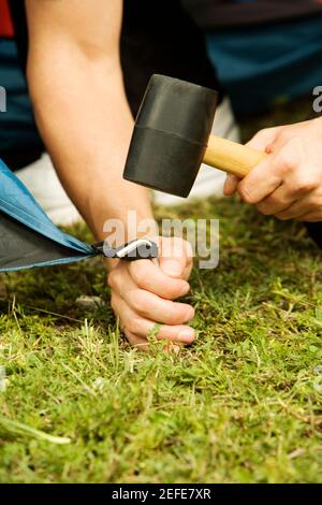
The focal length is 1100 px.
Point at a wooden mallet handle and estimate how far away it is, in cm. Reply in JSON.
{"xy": [232, 156], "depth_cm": 94.9}
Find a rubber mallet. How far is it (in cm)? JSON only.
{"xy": [180, 139], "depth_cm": 91.2}
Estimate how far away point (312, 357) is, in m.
0.90
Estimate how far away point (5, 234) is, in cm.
94.6
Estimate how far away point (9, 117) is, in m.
1.26
